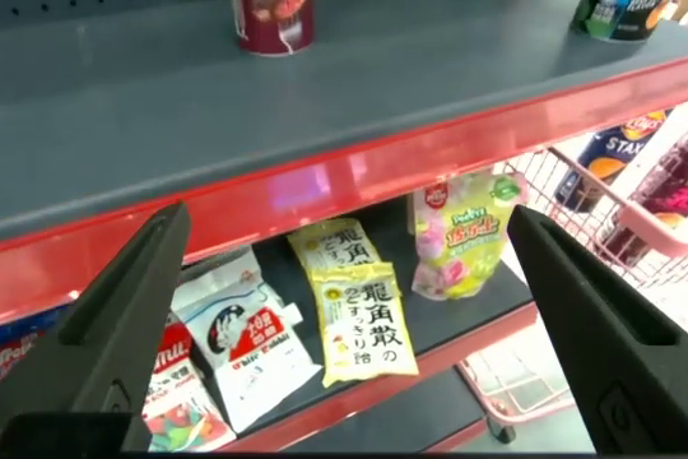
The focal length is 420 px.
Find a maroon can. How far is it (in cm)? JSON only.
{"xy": [274, 21], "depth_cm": 32.4}
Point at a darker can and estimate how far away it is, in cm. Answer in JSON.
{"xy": [614, 19], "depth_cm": 35.6}
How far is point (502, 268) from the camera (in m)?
0.718
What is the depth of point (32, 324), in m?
0.604
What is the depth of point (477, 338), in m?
0.654
